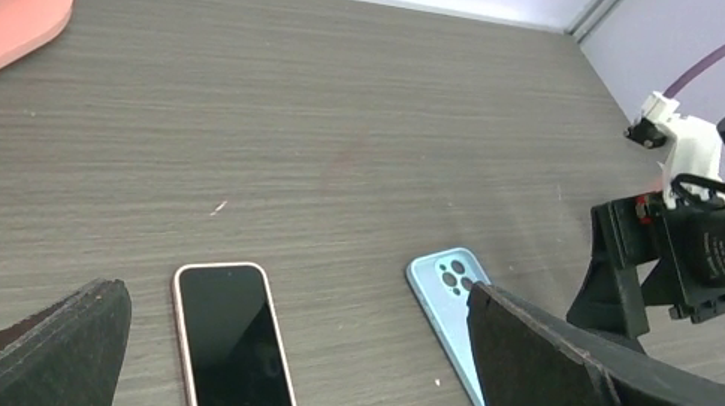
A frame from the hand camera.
Prompt: Should the hand be moved left or right to match up with the blue phone case at (440,276)? Reply in plain English.
Response: The blue phone case at (440,276)? right.

Prompt: How far does the TCP still need to travel forward to reach the level of the blue phone case at (440,276), in mm? Reply in plain English.
Response: The blue phone case at (440,276) is 236 millimetres ahead.

